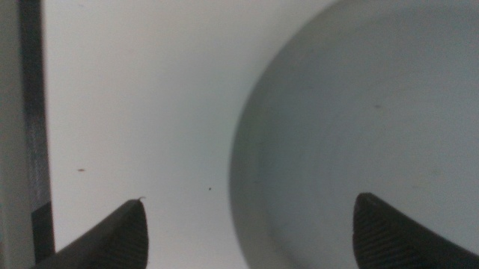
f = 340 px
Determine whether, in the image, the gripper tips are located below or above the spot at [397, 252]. The gripper tips appear above the spot at [397, 252] in the image.
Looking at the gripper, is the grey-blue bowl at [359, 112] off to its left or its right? Right, no doubt.
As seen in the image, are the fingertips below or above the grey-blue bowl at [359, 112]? The fingertips appear below the grey-blue bowl at [359, 112] in the image.
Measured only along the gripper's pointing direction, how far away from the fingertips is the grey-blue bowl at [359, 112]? The grey-blue bowl at [359, 112] is 5.7 cm ahead.
